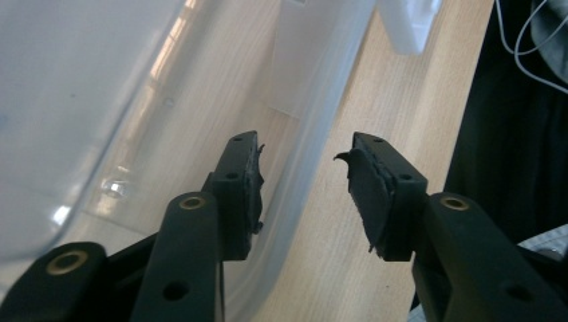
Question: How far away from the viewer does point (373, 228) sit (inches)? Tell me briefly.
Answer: Depth: 3.3 inches.

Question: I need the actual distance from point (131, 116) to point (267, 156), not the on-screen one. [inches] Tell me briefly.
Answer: 3.1 inches

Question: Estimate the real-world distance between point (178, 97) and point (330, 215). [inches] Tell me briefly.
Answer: Best guess: 4.3 inches.

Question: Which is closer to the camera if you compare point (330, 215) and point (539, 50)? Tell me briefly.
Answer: Point (330, 215) is closer.

